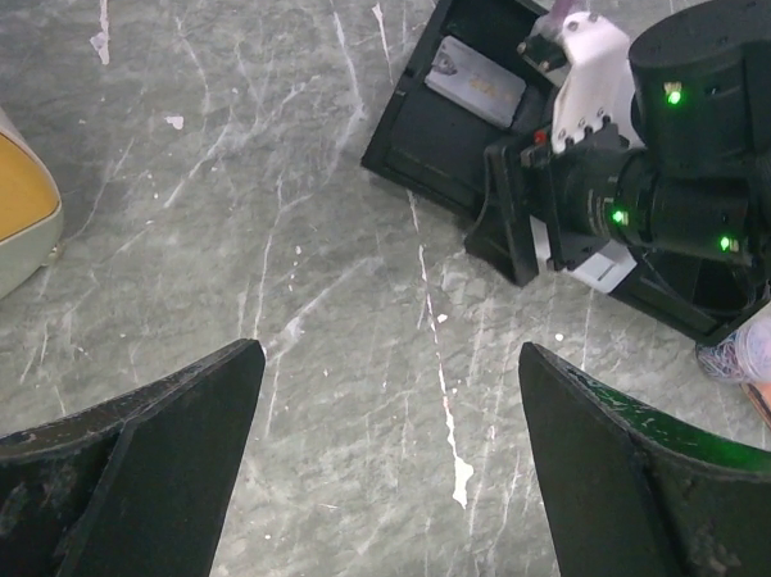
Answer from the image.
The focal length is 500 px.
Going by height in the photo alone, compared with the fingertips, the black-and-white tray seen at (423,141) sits higher.
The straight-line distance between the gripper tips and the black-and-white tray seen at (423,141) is 0.311 m.
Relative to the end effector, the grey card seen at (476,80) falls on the right.
